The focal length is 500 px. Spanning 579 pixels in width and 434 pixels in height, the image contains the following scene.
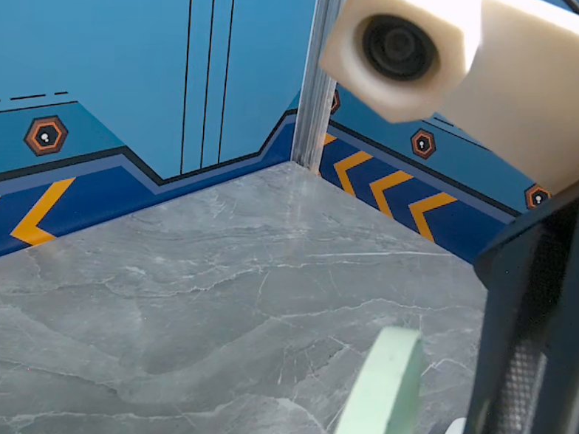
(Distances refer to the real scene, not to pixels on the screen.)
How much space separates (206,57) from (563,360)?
0.676 meters

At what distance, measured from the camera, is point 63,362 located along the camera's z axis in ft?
1.536

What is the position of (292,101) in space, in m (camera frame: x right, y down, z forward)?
(0.009, -0.193, 0.875)

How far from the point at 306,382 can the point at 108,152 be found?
36.9cm

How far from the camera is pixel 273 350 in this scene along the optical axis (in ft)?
1.695

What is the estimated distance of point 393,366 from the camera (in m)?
0.100

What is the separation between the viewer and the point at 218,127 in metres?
0.770

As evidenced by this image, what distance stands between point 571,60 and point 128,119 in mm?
614

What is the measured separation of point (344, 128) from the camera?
2.902 ft

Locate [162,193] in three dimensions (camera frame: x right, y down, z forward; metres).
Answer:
(-0.183, -0.033, 0.746)

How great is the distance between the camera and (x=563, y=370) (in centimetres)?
8.2

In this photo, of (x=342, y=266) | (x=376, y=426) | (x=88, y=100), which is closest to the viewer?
(x=376, y=426)

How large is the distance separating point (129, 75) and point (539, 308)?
23.67 inches

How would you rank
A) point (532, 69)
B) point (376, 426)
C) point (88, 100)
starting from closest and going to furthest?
point (376, 426)
point (532, 69)
point (88, 100)

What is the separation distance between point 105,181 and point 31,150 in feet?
0.339

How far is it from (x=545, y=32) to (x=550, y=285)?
0.177 ft

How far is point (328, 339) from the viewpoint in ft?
1.776

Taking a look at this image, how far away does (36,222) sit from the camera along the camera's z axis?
61.8cm

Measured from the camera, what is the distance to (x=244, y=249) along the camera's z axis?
65.3 centimetres

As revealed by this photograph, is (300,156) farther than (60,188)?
Yes

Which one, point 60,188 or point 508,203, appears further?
point 508,203

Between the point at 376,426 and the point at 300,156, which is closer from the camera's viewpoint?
the point at 376,426

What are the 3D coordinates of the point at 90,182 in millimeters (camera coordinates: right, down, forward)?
(-247, -42, 650)
